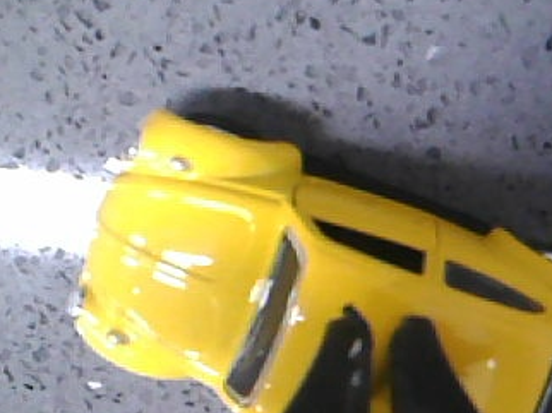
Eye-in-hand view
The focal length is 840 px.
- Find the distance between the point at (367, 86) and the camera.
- 0.162 metres.
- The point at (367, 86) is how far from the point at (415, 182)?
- 0.021 metres.
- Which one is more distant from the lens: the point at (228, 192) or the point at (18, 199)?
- The point at (18, 199).
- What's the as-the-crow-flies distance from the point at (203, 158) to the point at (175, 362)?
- 0.036 metres.
